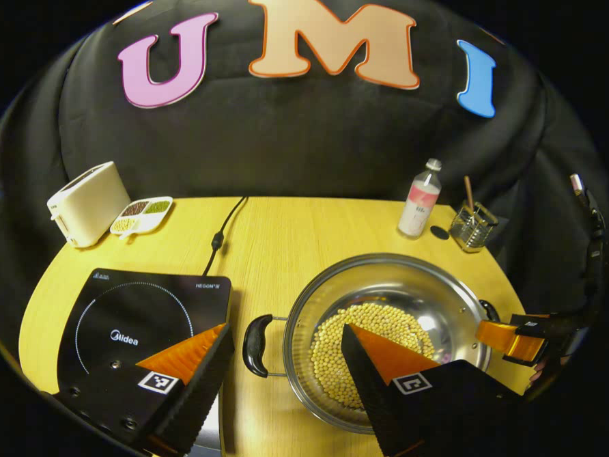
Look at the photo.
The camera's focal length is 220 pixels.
Prompt: Depth reading at the bottle at [419, 200]?
Response: 37.0 cm

Prompt: Now find how far the black induction cooktop at [145, 315] is from the bottle at [419, 200].
Response: 48.6 cm

Prompt: whether the black induction cooktop at [145, 315] is farther from the viewer than the steel pot at [390, 278]
Write 1 for yes and 0 for no.
Response: 0

Prompt: In this picture, how far from the camera is the divided dish at [142, 216]?
Response: 42.3 cm

Prompt: how far apart the steel pot at [390, 278] and the spot at pixel [433, 164]
Response: 24.6 cm

Prompt: How much farther off is the spot at pixel [394, 106] than the spot at pixel [260, 393]?
Response: 20.1 cm

Prompt: From the camera, how far is the spot at pixel [334, 134]?
Response: 43.0 cm

Prompt: Can you tell how far the spot at pixel [433, 164] is from the camera?
Response: 33.4 cm

